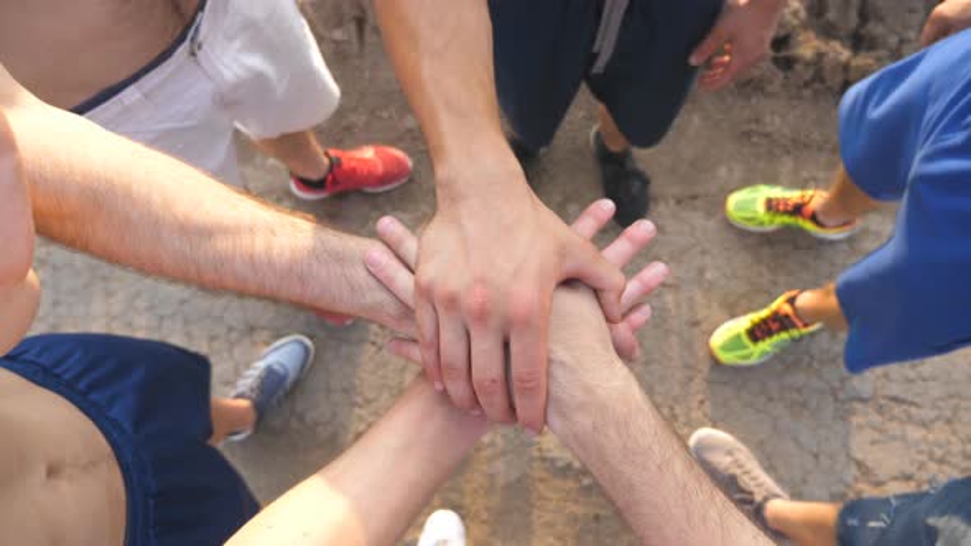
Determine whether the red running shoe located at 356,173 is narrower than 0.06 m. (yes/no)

no

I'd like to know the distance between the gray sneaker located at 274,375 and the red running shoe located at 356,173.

around 0.44 m

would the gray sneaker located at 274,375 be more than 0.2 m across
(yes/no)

no

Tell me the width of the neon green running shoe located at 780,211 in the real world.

around 0.09 m

